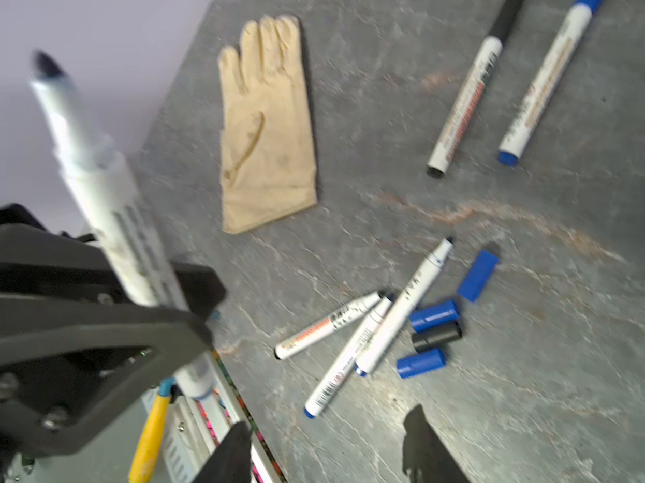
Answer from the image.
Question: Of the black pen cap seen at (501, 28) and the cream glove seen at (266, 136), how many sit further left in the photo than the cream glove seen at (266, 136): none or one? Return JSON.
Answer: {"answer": "none"}

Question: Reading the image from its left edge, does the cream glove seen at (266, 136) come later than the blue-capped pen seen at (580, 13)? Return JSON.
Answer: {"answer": "no"}

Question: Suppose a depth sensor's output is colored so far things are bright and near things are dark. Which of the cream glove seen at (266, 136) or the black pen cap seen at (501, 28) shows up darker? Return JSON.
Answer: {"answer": "the black pen cap"}

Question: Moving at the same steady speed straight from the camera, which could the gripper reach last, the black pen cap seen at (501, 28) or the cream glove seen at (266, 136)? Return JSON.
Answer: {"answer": "the cream glove"}

